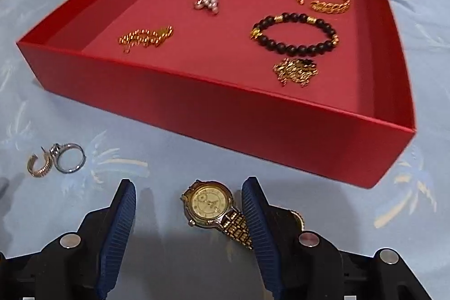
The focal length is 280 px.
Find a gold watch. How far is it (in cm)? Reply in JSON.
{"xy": [208, 200], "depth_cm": 12.8}
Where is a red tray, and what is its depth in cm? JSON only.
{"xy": [210, 85], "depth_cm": 11.7}
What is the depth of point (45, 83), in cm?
19.6
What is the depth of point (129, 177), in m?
0.15
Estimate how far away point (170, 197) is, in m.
0.14
